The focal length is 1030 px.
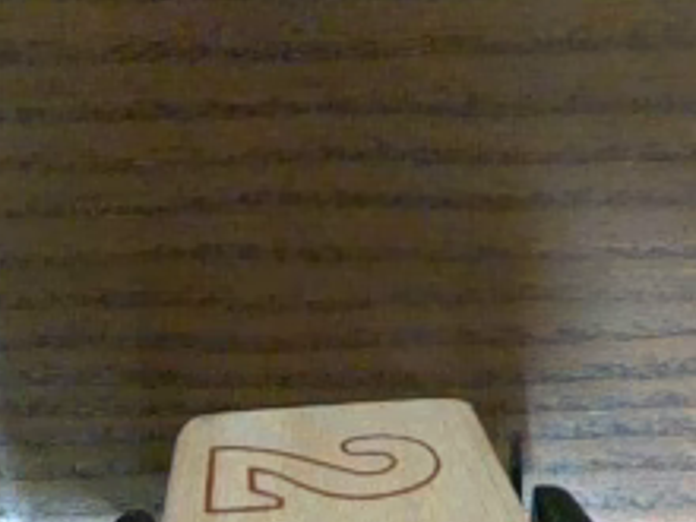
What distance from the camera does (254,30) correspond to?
0.092 meters

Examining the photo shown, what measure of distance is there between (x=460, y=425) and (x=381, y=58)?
0.035 meters

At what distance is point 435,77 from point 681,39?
0.023 meters

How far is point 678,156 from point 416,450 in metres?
0.038

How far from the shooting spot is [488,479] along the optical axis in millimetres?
89

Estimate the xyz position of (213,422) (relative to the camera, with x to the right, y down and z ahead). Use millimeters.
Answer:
(-13, 16, 101)

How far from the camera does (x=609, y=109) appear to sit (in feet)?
0.318

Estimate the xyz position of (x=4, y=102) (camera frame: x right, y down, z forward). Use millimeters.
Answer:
(-31, -14, 92)

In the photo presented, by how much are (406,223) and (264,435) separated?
0.024 m

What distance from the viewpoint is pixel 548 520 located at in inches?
3.52

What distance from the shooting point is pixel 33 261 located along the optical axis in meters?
0.097

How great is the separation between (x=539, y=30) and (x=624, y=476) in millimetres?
48

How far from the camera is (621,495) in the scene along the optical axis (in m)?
0.110

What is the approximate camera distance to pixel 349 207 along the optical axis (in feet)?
0.320

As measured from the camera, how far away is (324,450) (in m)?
0.095

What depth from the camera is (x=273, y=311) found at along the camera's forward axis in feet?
0.329

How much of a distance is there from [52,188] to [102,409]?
0.023m

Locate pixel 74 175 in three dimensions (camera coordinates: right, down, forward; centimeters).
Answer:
(-2.5, -0.8, 9.4)
